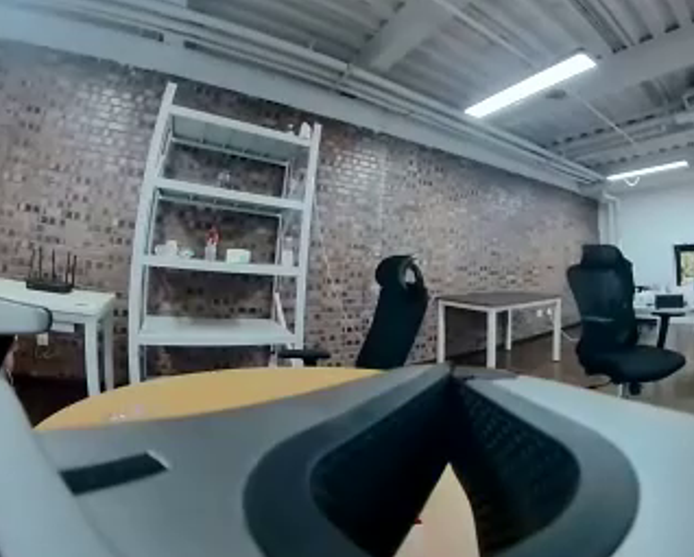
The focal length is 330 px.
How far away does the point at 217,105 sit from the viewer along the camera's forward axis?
2393 millimetres

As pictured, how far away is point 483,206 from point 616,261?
2.014m

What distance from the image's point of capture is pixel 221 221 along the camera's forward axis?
247.6 centimetres

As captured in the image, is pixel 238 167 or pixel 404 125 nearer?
pixel 238 167

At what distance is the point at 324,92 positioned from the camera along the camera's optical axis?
2.682 meters

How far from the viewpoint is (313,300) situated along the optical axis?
2.789 m

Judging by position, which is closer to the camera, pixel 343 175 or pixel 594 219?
pixel 343 175

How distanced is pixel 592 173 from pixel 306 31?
431.3 centimetres

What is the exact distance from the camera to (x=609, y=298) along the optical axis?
1.653m

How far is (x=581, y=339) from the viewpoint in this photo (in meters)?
1.678

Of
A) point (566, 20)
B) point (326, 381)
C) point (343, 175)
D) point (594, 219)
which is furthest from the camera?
point (594, 219)

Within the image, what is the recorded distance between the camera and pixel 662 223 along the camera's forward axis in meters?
3.442

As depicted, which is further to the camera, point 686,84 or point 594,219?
point 594,219

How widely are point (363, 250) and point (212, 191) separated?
1442 millimetres

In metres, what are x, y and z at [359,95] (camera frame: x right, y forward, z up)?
(0.035, 2.578, 1.551)

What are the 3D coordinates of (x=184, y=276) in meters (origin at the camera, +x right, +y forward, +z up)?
(-1.157, 2.412, -0.018)

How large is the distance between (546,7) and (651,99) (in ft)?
6.520

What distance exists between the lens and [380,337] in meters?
1.490

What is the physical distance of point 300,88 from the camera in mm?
2600

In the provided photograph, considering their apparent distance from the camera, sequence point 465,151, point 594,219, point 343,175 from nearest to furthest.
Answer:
point 343,175 → point 465,151 → point 594,219

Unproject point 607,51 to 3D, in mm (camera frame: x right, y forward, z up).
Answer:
(2100, 1719, 1849)

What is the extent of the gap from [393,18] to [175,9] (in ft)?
5.030

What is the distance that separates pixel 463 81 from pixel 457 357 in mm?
2919
